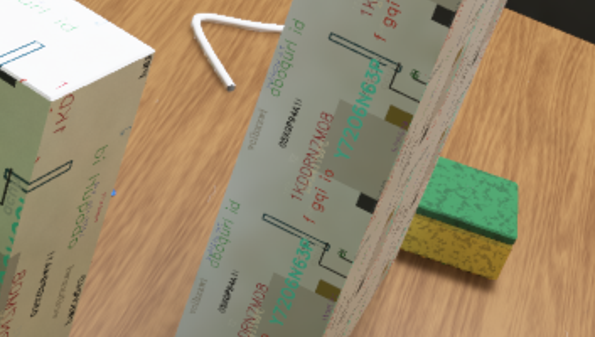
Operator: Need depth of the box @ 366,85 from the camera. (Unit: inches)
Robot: Around 21.2 inches
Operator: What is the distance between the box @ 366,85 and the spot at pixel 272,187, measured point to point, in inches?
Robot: Around 2.4 inches
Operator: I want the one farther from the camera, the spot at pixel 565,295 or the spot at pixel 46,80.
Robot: The spot at pixel 565,295
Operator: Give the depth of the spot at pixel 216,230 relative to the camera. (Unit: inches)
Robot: Around 23.2 inches
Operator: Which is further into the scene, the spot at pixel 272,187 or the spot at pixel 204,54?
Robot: The spot at pixel 204,54
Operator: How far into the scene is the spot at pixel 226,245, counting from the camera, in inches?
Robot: Around 23.3 inches
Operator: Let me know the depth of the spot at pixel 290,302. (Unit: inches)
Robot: Around 23.3 inches
